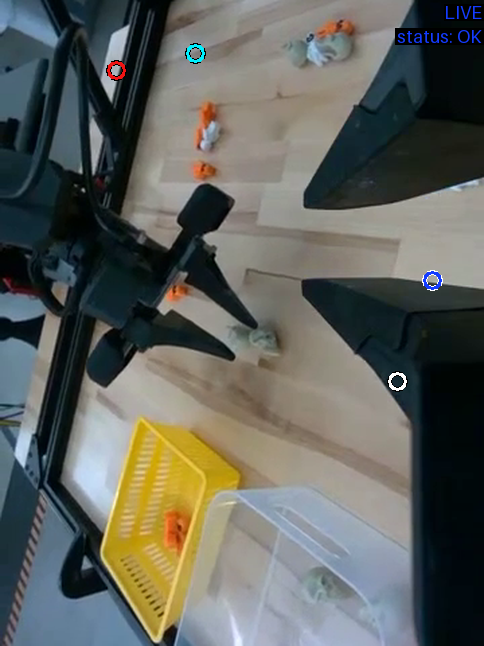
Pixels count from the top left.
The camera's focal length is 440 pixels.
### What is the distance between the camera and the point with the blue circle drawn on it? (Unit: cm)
30.3

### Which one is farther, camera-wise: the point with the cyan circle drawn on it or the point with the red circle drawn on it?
point with the red circle drawn on it

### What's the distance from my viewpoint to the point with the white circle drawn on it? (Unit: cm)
6.3

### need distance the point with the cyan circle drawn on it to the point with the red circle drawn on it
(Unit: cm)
21.0

